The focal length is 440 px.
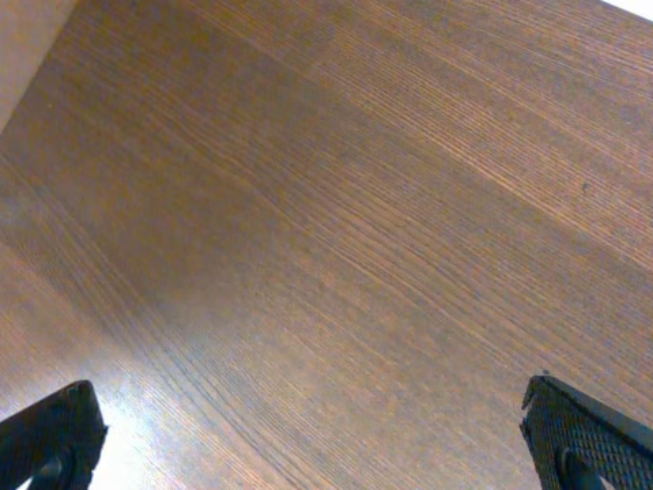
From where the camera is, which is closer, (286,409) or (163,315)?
(286,409)

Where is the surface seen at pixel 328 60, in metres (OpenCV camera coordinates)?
(0.001, -0.153, 0.365)

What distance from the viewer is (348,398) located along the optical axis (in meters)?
0.330

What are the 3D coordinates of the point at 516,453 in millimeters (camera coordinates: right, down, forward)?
(129, 142, 300)

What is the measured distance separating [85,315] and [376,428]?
0.894ft

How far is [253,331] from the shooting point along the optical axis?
13.91 inches

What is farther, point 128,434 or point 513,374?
point 128,434

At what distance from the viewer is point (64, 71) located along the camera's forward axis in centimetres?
42.9

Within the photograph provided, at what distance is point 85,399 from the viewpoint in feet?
0.290

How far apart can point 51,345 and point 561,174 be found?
0.450 metres

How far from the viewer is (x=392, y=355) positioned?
1.071 ft

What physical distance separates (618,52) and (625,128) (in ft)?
0.185

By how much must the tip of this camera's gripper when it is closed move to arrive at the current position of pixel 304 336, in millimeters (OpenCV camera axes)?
(-15, 37, 248)

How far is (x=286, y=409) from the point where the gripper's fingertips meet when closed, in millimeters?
263

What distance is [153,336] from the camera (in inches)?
14.70

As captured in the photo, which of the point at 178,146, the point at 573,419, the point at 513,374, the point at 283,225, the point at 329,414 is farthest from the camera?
the point at 178,146

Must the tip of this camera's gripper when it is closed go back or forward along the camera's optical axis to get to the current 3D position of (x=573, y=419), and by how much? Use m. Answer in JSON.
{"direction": "back", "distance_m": 0.017}

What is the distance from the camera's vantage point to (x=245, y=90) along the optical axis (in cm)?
38.0

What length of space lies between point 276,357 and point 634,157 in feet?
0.967

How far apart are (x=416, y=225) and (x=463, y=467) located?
0.174m

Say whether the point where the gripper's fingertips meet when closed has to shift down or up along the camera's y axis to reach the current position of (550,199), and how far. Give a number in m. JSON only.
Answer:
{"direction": "up", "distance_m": 0.066}

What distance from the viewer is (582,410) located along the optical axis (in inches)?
3.01

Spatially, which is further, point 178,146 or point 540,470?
point 178,146

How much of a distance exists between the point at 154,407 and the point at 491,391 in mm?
268

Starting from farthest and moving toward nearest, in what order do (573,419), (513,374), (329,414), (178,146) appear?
(178,146) → (329,414) → (513,374) → (573,419)

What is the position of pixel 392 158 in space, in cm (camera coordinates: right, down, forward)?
(5.1, -6.7, 34.4)

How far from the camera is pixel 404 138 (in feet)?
1.126
